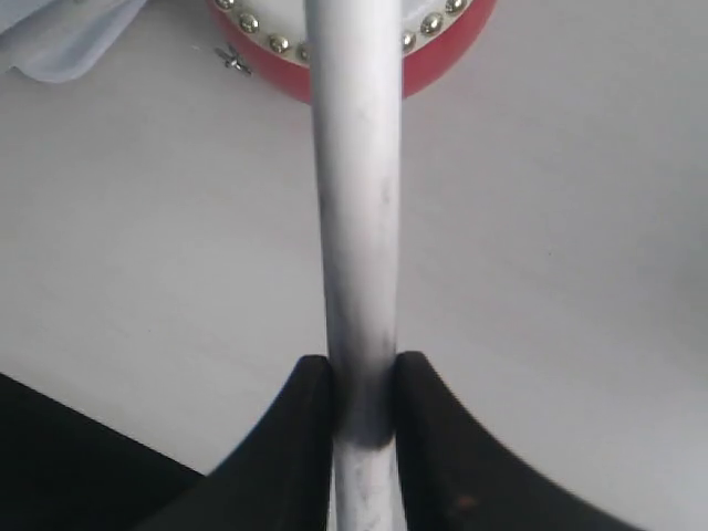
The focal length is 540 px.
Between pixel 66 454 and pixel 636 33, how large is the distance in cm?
42.0

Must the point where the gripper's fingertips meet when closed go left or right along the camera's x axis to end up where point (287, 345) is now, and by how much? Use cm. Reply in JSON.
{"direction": "left", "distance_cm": 4.1}

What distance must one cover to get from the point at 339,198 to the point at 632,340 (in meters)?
0.28

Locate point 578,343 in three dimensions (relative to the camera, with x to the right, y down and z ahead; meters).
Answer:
(0.130, 0.056, 0.317)

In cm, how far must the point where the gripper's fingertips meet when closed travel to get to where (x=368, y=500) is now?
2.3

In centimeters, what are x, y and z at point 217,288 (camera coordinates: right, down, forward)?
(-8.2, 2.5, 33.0)

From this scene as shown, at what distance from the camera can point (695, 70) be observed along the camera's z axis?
0.30 m

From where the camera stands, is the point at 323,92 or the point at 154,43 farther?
the point at 154,43

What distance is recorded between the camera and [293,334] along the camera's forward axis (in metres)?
0.33

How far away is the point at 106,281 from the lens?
0.34 m

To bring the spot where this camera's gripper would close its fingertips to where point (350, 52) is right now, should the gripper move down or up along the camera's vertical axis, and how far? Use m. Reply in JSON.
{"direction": "up", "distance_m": 0.063}

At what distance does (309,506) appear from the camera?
0.08 metres

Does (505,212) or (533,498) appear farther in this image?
(505,212)

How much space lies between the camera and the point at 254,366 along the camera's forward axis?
33.3 centimetres

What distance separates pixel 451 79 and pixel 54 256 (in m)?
0.26

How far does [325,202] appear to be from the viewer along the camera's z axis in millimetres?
97

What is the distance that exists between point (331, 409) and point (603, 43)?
0.920ft

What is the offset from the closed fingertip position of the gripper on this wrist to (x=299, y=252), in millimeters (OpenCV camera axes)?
(-33, -30, 204)

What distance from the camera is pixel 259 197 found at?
1.059 ft

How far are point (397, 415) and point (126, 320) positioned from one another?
0.896 ft

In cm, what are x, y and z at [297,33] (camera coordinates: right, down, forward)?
(-2.2, -8.3, 21.5)

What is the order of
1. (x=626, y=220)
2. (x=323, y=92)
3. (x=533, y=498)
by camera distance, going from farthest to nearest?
(x=626, y=220)
(x=323, y=92)
(x=533, y=498)

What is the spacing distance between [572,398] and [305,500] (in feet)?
0.94

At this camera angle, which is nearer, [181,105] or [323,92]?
[323,92]

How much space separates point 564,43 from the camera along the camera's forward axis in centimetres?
30.4

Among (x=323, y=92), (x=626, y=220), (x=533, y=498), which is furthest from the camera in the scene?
(x=626, y=220)

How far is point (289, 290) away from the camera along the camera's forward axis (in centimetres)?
32.7
